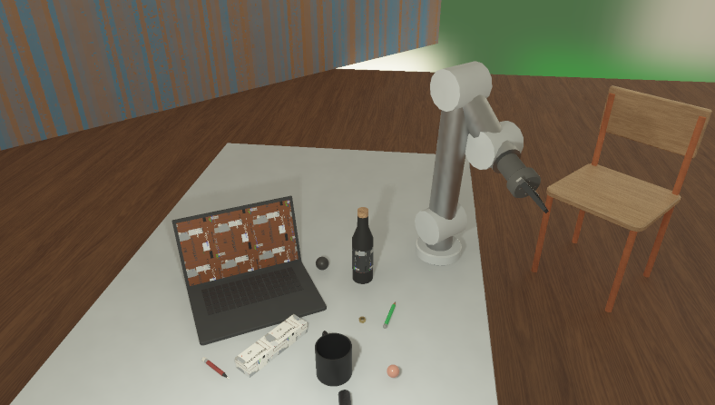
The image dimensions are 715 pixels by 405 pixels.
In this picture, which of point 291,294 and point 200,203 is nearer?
point 291,294

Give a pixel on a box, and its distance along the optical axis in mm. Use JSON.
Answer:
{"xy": [270, 345], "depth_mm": 1254}

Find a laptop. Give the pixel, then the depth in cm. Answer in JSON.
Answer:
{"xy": [244, 269], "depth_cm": 151.8}

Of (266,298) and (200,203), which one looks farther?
(200,203)

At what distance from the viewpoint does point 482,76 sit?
1.317 m

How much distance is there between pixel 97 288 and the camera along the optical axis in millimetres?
2487

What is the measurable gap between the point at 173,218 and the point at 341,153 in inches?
30.43

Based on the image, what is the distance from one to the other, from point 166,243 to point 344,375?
807 millimetres

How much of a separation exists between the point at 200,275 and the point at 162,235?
333 mm

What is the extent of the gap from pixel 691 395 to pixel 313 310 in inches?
60.36

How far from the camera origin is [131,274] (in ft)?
5.072

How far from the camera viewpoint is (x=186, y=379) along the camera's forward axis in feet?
3.977

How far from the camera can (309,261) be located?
1598mm

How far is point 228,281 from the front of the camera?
4.913 ft

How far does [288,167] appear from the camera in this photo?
2.148 m

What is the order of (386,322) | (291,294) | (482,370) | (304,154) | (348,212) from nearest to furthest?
(482,370)
(386,322)
(291,294)
(348,212)
(304,154)

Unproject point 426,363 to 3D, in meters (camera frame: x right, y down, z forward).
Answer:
(0.163, 0.385, 1.251)

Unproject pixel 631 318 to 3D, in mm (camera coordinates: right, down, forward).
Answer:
(1203, 509, 2306)

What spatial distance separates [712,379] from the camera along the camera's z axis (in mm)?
2016

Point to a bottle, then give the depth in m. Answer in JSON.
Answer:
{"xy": [362, 249], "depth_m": 1.445}

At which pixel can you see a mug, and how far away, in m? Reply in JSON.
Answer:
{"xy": [333, 350], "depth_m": 1.248}
